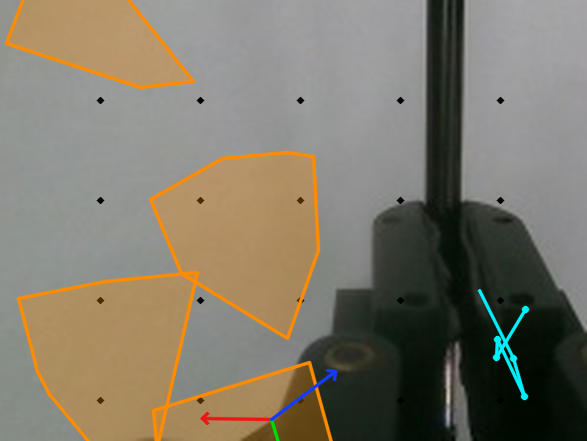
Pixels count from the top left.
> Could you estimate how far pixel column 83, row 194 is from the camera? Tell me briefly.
Around 12.9 centimetres.
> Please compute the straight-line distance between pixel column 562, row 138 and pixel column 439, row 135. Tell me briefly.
Approximately 4.9 centimetres.
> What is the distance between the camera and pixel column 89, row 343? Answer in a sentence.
It's 12.6 centimetres away.
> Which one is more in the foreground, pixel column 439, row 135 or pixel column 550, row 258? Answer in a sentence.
That would be pixel column 439, row 135.
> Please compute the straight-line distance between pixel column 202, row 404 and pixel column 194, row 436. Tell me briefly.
Estimated: 0.6 centimetres.
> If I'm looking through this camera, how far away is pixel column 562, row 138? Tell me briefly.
Close to 13.4 centimetres.
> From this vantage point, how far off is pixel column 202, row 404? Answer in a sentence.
The depth is 12.6 centimetres.
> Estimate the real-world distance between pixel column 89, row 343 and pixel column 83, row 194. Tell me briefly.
Close to 2.8 centimetres.
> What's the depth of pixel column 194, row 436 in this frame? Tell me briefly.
Approximately 12.6 centimetres.
